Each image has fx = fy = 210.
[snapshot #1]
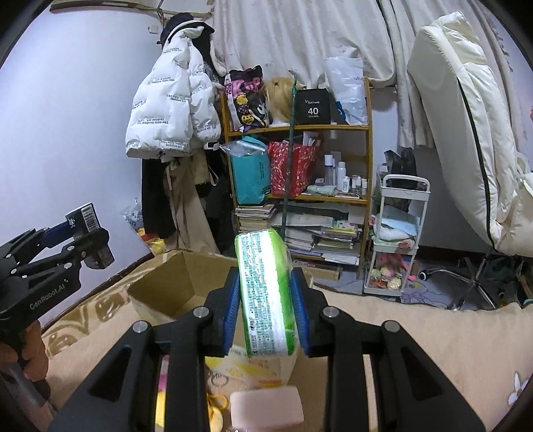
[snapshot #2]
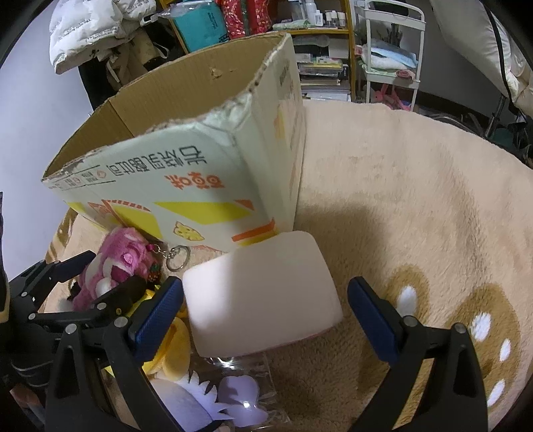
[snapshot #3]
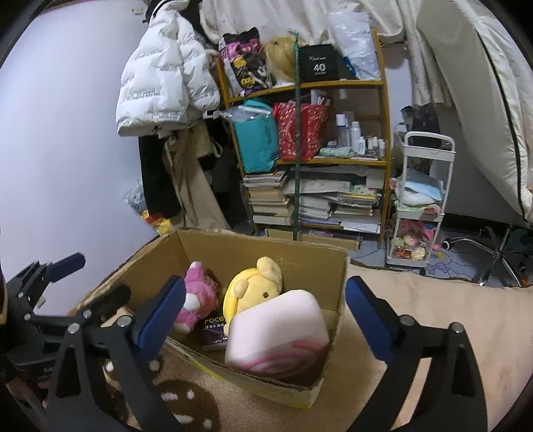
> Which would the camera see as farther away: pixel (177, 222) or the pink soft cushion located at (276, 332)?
pixel (177, 222)
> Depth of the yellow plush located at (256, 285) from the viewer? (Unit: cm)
approx. 21.3 cm
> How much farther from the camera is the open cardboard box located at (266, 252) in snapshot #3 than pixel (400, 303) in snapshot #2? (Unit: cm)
12.9 cm
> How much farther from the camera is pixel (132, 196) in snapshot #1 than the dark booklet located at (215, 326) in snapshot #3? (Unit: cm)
84.9 cm
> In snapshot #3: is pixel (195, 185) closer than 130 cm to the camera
yes
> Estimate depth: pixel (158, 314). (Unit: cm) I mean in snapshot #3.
approx. 7.6 cm
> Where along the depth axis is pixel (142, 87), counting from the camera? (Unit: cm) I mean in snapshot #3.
approx. 53.9 cm
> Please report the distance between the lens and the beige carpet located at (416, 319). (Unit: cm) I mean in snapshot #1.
approx. 26.9 cm
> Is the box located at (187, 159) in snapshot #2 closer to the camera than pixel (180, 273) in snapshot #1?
yes
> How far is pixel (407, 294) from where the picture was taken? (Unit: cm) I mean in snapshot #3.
approx. 23.6 cm
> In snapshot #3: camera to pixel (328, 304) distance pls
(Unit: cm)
approx. 23.8 cm
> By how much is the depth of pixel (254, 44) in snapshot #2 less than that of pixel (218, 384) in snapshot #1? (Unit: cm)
9.1 cm
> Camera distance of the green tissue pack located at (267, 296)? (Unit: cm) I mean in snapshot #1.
approx. 9.9 cm
